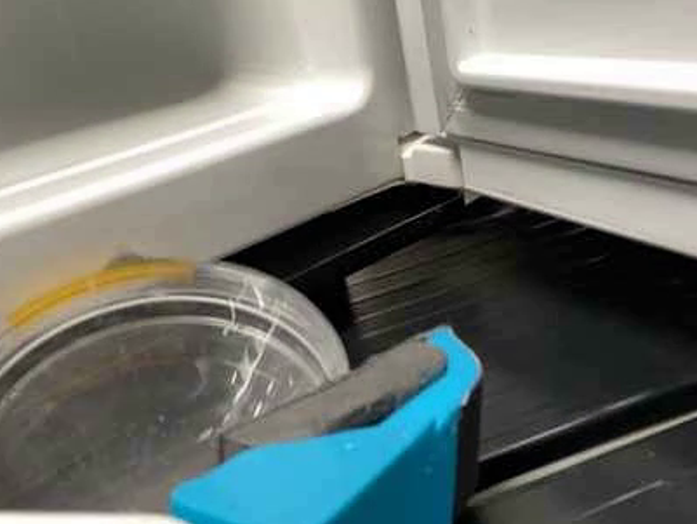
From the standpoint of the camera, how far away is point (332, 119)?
27.7 centimetres

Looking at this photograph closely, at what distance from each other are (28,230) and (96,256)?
2.0cm

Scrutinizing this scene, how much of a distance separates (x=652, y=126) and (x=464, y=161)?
0.090 m

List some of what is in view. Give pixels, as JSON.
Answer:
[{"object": "petri dish", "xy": [129, 376]}]

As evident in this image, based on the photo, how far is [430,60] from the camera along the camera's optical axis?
0.260 meters

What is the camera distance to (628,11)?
190 mm

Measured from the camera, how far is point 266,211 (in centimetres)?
26.8

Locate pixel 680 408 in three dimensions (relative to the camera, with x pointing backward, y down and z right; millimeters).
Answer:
(-202, 39, 88)

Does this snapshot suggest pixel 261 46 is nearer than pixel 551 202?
No

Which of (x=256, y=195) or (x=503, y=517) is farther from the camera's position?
(x=256, y=195)

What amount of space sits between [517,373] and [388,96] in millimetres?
114

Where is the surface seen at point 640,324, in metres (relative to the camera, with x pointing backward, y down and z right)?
(-0.237, 0.019, 0.090)

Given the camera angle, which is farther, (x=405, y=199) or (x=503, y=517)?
(x=405, y=199)

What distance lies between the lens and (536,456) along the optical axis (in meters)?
0.197

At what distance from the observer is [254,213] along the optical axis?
0.265m

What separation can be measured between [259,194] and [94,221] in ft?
0.178

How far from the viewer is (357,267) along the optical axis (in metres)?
0.281

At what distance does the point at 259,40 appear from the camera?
0.329 meters
